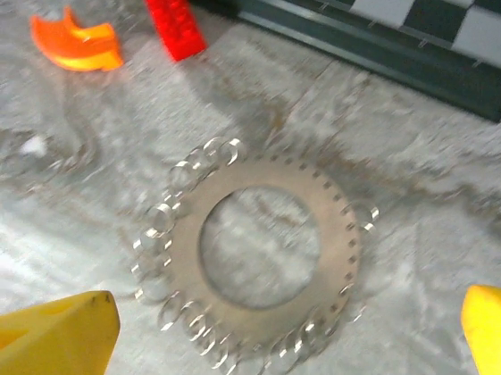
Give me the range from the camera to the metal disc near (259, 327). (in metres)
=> Approximately 0.231m.
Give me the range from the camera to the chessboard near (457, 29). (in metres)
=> Approximately 0.252m.
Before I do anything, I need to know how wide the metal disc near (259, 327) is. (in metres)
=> 0.136m
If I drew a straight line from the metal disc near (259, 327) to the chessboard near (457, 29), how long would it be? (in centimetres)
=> Estimated: 25.2cm.
